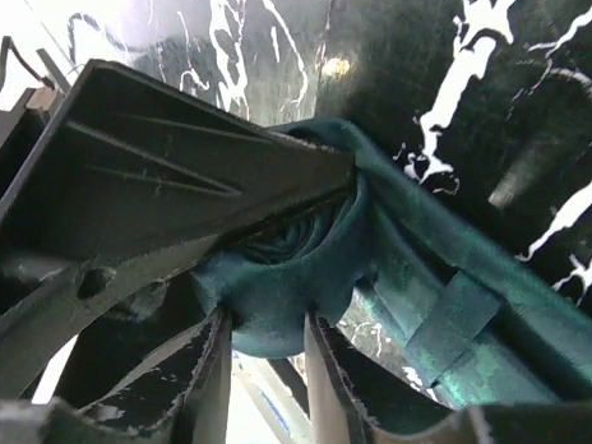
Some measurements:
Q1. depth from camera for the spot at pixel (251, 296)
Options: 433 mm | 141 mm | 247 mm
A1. 141 mm

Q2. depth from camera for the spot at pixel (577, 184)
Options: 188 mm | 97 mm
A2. 97 mm

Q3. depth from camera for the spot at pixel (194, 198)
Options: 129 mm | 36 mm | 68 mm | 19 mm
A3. 129 mm

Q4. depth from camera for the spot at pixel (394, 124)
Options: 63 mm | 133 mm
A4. 133 mm

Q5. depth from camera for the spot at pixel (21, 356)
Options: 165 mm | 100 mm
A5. 100 mm

